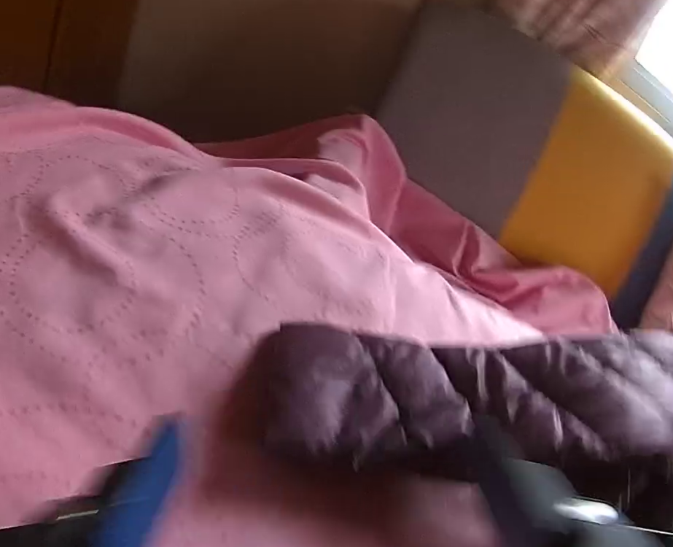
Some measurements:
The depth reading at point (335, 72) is 1.17 m.
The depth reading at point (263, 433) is 0.26 m.
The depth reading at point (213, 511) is 0.21 m.
